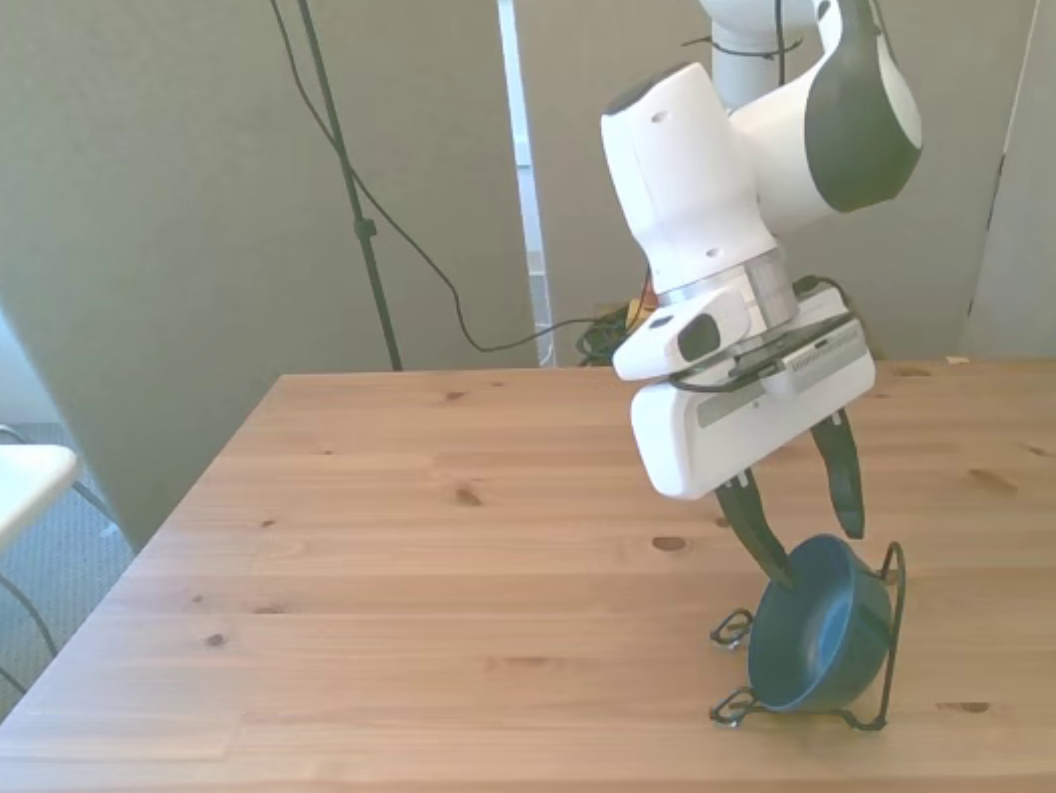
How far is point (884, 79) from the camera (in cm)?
49.7
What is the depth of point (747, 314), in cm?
49.8
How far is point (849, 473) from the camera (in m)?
0.578
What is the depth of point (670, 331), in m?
0.487
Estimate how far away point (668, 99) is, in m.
0.481
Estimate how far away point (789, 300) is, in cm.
51.7
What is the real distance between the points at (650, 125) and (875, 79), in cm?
14.5
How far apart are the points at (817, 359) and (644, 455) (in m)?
0.147
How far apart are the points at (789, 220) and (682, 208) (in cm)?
10.5
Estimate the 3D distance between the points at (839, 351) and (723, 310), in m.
0.122
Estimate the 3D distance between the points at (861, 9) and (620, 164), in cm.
20.6
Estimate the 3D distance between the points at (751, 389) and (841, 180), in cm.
14.7
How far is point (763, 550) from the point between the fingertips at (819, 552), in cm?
6.2
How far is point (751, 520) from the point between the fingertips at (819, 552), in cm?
7.8
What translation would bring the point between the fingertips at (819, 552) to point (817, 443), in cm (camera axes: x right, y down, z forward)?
0.2, -7.8, 1.3
